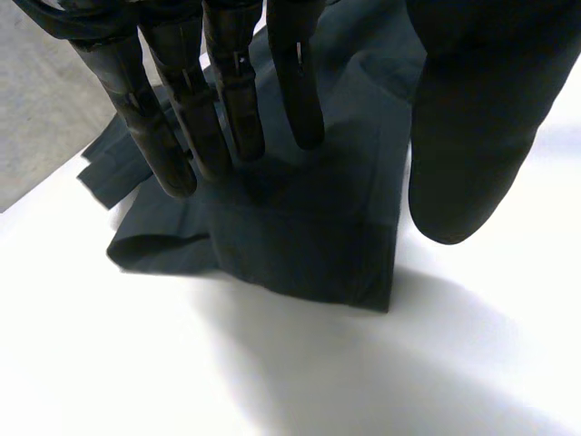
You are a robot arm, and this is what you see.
Is the separation between point (492, 386) and the camera under 3.7 inches?
no
Is the separation between point (335, 376) and the camera under 18 inches?
yes
Is the separation between point (411, 364) and the camera under 4 inches?
no
Is the separation between point (93, 84) and the camera under 20 inches?
no
Is the separation between point (402, 343) and the camera under 3.8 inches?
no
